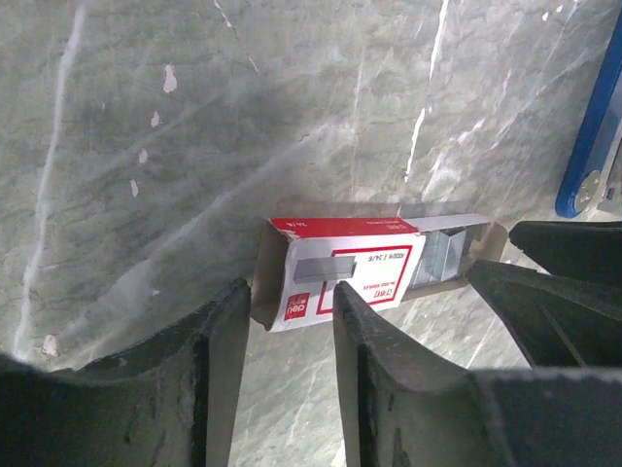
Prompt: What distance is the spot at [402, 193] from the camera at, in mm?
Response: Roughly 183 millimeters.

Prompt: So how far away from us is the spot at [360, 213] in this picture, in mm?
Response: Roughly 172 millimeters.

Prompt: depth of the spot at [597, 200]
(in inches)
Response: Roughly 11.2 inches.

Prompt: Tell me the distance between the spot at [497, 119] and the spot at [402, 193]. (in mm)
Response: Roughly 64 millimeters.

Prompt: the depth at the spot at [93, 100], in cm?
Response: Roughly 10.1 centimeters.

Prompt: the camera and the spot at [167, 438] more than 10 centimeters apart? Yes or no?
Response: No.

